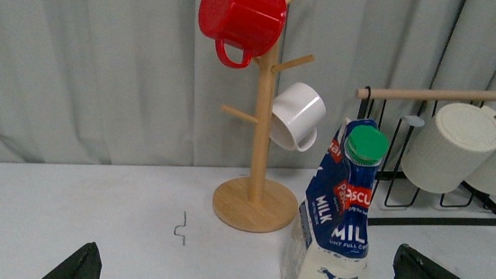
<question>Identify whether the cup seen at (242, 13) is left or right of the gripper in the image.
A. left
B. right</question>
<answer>B.</answer>
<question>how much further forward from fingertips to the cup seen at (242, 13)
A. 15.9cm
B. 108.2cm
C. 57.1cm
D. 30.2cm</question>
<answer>D.</answer>
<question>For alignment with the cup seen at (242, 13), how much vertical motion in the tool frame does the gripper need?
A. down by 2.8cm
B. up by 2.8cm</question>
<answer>B.</answer>
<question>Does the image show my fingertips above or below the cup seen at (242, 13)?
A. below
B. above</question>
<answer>A.</answer>
